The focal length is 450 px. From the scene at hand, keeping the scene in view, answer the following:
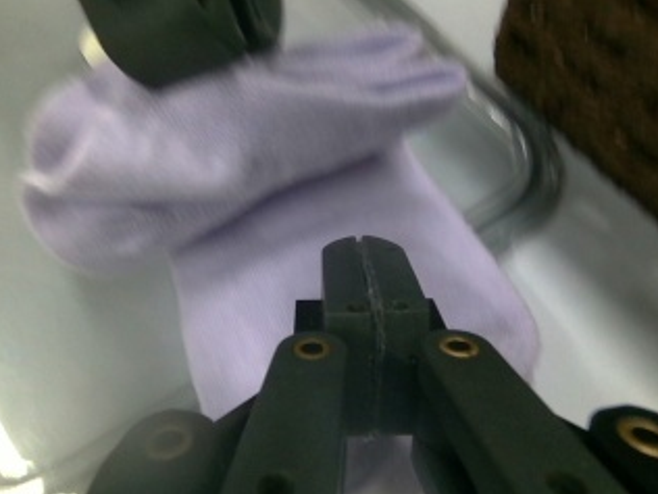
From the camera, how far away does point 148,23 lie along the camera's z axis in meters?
0.07

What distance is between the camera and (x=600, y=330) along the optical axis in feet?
0.41

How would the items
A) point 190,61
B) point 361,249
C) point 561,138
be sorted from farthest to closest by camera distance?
point 561,138 → point 361,249 → point 190,61

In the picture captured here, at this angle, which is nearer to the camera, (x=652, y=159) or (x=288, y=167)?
(x=288, y=167)

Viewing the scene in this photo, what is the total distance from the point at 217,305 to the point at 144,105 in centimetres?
4.6

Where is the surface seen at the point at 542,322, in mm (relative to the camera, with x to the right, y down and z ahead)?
(59, 21, 125)

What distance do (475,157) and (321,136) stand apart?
8.8cm

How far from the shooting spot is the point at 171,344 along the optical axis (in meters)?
0.13

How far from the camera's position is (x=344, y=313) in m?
0.07

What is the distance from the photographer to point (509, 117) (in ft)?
0.50

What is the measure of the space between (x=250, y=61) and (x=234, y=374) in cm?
6.2

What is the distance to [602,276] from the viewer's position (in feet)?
0.43

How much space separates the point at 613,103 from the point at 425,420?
0.11 meters

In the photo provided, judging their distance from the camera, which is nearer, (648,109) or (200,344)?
(200,344)

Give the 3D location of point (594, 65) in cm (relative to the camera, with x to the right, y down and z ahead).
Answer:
(7.5, -5.1, 12.8)

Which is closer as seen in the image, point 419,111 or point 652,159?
point 419,111

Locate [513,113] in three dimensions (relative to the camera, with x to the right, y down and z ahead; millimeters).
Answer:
(62, -45, 154)

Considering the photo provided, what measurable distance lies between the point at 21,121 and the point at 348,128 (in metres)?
0.15

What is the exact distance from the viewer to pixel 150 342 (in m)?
0.13

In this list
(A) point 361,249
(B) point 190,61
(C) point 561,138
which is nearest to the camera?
(B) point 190,61

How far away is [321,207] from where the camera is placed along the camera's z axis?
0.347 feet

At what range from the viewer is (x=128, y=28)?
2.60 inches

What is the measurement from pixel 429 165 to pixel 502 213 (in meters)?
0.03
